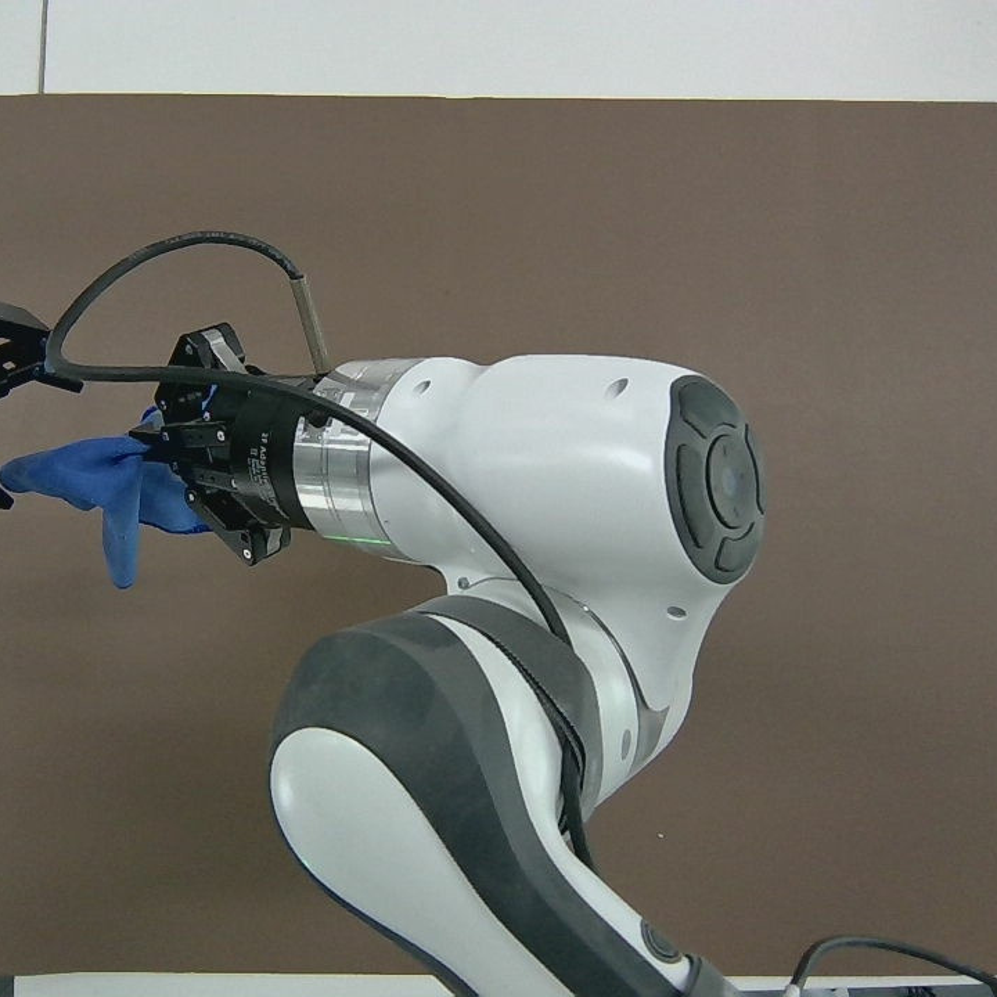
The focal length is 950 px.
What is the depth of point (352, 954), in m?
0.81
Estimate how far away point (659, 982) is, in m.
0.27
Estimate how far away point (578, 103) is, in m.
0.89
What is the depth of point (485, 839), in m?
0.28
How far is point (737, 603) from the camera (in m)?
0.84
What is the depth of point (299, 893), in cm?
81.8
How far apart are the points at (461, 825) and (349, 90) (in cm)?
79.6
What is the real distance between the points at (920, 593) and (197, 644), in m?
0.65
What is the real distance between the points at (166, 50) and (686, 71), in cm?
49.8
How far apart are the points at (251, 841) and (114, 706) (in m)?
0.17
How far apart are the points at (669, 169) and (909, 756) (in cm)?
57.4
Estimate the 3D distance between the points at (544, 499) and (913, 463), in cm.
66.1
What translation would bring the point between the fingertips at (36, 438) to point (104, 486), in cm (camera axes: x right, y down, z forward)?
7.4, 3.2, -8.9
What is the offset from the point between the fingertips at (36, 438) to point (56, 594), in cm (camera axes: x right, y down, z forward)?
-8.3, 12.4, 23.8
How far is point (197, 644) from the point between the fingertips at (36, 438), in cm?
29.5
